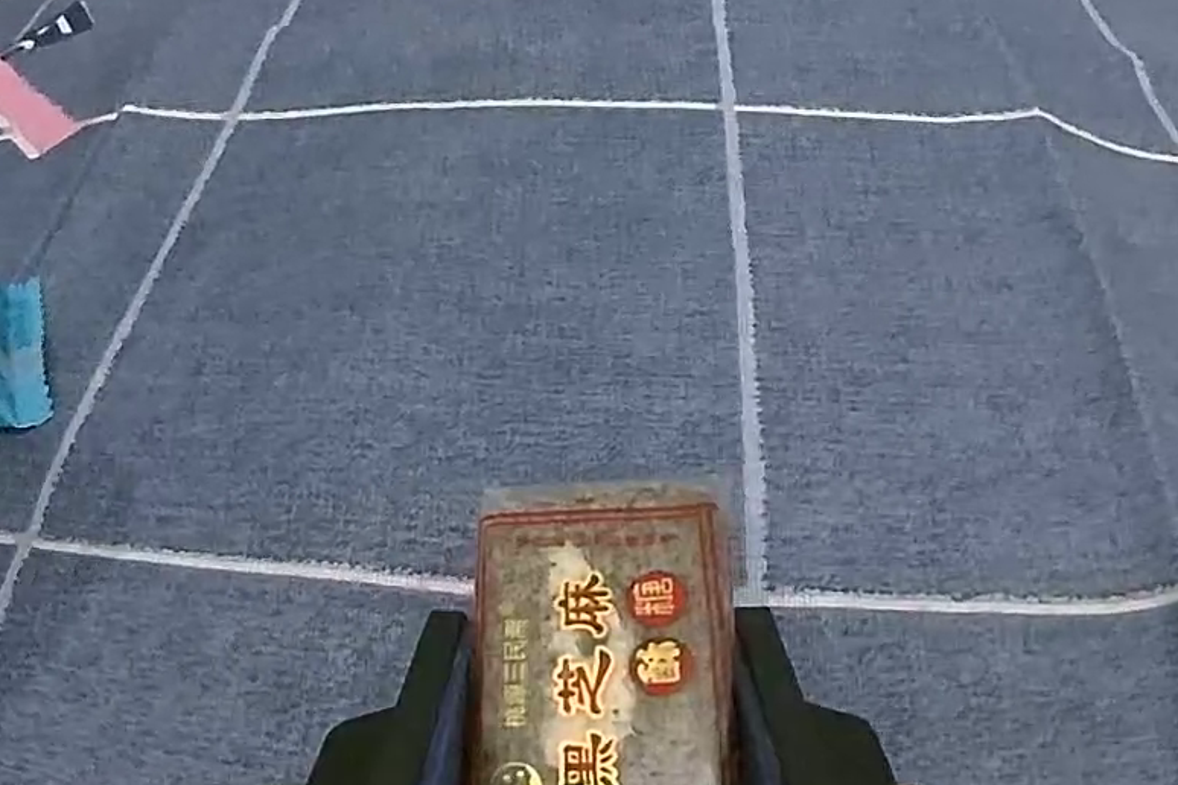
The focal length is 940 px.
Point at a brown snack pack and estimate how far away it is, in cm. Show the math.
Position in the image: (603, 621)
Opposite edges: (475, 690), (731, 690)
Size in the image = 731 − 475 = 256 px
Physical size ≈ 2.9 cm
Depth = focal length × physical size ÷ size in the image = 940 × 2.9 ÷ 256 = 10.6 cm
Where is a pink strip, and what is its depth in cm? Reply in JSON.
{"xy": [37, 127], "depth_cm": 23.1}
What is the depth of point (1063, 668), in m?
0.124
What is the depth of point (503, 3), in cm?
25.2
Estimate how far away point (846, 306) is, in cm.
17.2
